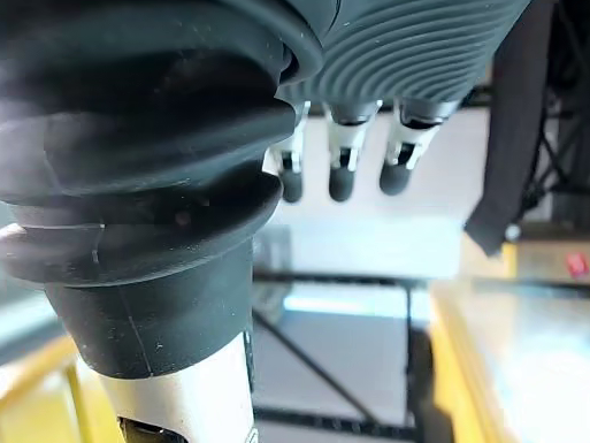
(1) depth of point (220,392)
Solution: roughly 8.0 cm
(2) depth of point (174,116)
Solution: roughly 5.1 cm
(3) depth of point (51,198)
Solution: roughly 5.4 cm
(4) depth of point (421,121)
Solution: roughly 13.1 cm
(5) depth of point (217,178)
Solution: roughly 6.2 cm
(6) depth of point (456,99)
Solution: roughly 10.2 cm
